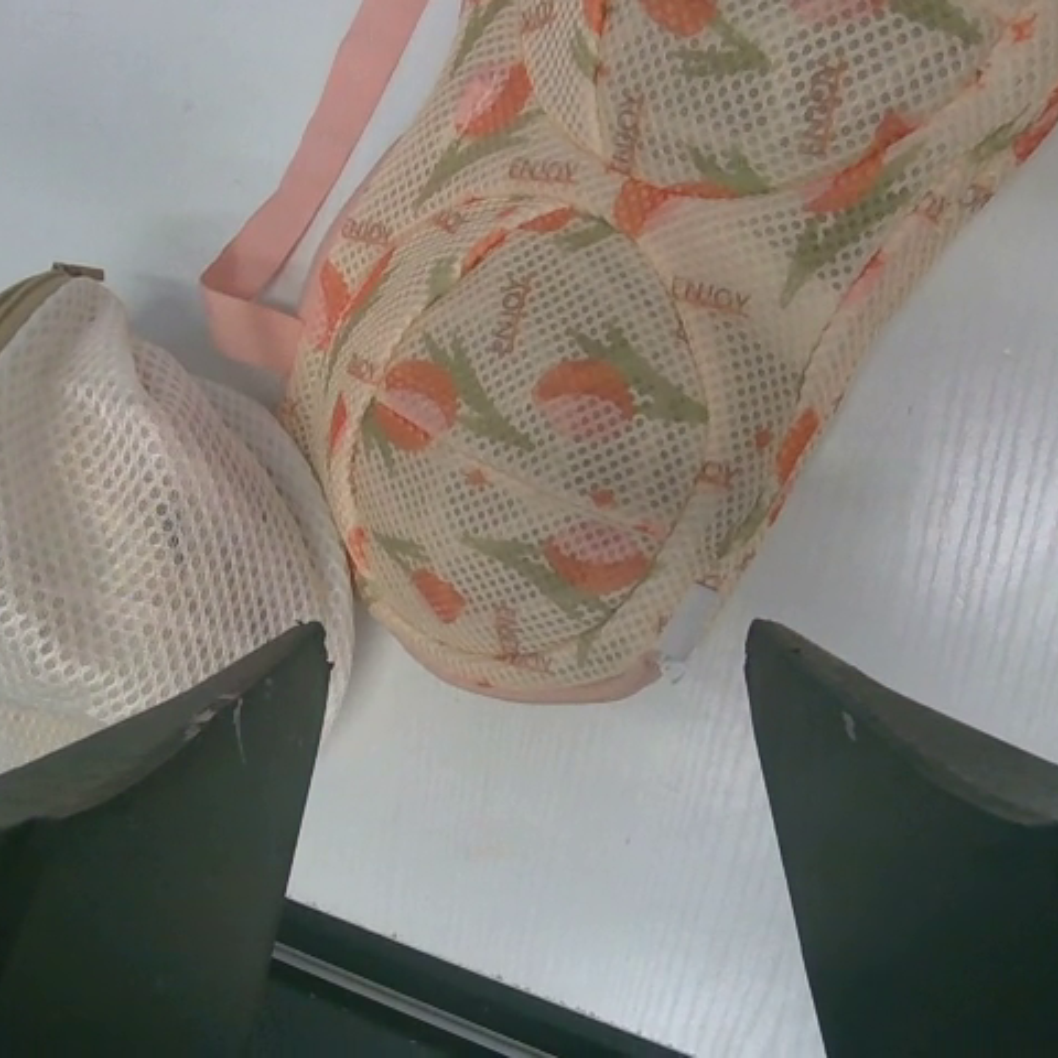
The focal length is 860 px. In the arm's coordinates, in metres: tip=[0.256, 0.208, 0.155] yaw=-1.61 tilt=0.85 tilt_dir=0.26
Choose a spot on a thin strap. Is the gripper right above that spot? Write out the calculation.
Thin strap: pixel (254, 331)
Going straight down, the gripper lands at: (650, 577)
Error right in the image ≈ -0.143 m
Error up in the image ≈ 0.078 m
Image right, in the arm's axes = (cos(yaw), sin(yaw)) = (cos(-1.61), sin(-1.61)) = (-0.039, -0.999)
Image up, in the arm's axes = (-sin(yaw), cos(yaw)) = (0.999, -0.039)
Move = error right × image right + error up × image up = -0.143 × (-0.039, -0.999) + 0.078 × (0.999, -0.039) = (0.083, 0.140) m
Target = tip + move = (0.256, 0.208) + (0.083, 0.140) = (0.339, 0.348) m
Distance to move = √(0.083² + 0.140²) = 0.163 m
Lined up (within 0.02 m)? 0.163 ≥ 0.02, so no
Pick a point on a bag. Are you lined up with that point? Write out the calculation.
Bag: pixel (576, 340)
Going straight down, the gripper lands at: (650, 577)
Error right in the image ≈ -0.021 m
Error up in the image ≈ 0.066 m
Image right, in the arm's axes = (cos(yaw), sin(yaw)) = (cos(-1.61), sin(-1.61)) = (-0.039, -0.999)
Image up, in the arm's axes = (-sin(yaw), cos(yaw)) = (0.999, -0.039)
Move = error right × image right + error up × image up = -0.021 × (-0.039, -0.999) + 0.066 × (0.999, -0.039) = (0.067, 0.018) m
Target = tip + move = (0.256, 0.208) + (0.067, 0.018) = (0.323, 0.226) m
Distance to move = √(0.067² + 0.018²) = 0.069 m
Lined up (within 0.02 m)? 0.069 ≥ 0.02, so no
